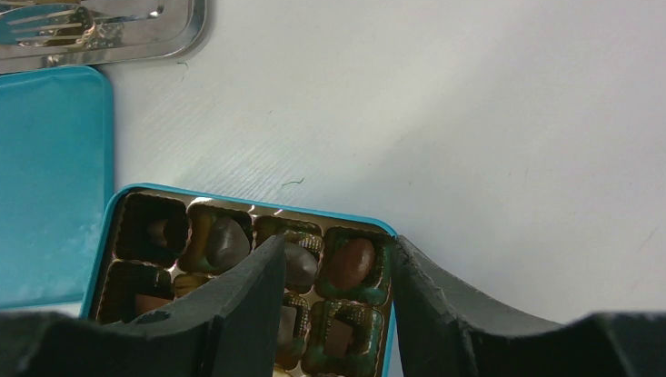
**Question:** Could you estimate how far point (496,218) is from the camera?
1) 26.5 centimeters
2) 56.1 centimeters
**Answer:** 1

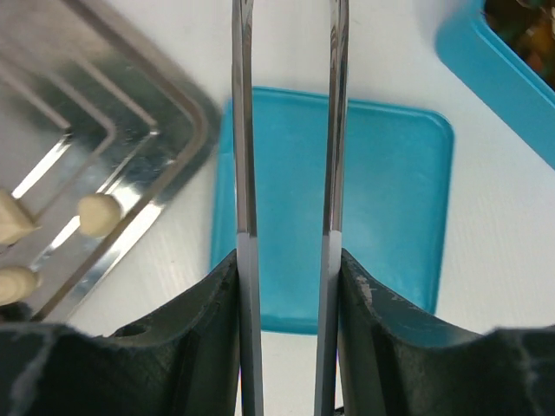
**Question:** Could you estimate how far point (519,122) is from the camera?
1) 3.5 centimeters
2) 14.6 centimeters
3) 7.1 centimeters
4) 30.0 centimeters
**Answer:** 4

